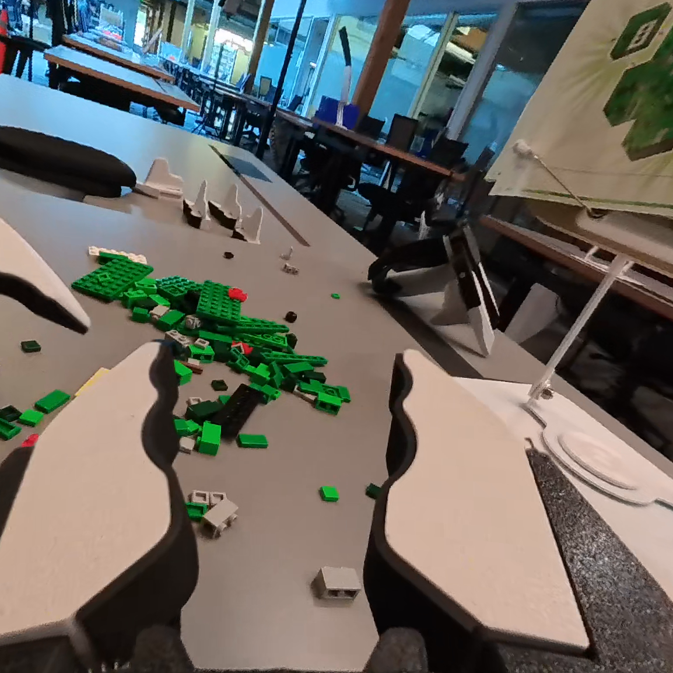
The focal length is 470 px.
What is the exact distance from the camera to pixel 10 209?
1.354 feet

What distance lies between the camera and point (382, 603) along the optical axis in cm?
7.1

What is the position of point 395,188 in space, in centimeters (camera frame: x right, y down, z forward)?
(46.3, -126.4, 443.8)

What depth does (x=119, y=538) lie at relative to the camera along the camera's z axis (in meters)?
0.07

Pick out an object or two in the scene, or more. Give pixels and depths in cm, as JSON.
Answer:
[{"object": "grey brick", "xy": [336, 582], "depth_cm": 18.3}, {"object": "stand", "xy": [620, 491], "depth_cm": 35.0}]

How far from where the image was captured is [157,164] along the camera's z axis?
2.341ft

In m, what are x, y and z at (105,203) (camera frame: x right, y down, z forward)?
(-0.315, -0.173, 0.618)

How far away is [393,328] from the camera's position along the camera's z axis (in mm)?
511

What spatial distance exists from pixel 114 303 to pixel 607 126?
1.189 ft

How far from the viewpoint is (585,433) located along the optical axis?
432 mm

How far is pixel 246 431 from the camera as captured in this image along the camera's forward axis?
0.26 meters

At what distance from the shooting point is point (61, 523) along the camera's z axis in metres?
0.07
